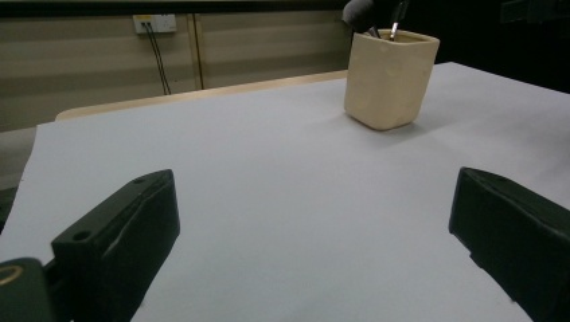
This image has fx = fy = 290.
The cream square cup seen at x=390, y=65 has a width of 3.8 inches.
